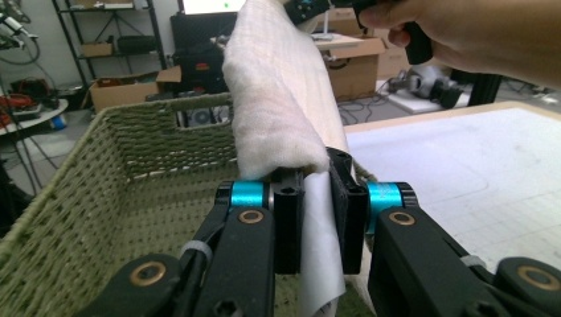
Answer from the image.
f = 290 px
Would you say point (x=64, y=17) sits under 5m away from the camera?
Yes.
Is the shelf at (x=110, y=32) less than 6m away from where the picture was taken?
Yes.
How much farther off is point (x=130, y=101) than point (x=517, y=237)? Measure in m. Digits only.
2.01
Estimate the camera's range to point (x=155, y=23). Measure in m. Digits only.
2.57
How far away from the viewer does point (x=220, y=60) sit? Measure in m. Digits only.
2.73
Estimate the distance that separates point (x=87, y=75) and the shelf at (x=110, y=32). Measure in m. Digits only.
0.50
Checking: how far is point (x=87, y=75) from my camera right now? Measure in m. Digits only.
2.83
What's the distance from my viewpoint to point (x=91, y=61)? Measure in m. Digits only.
2.79
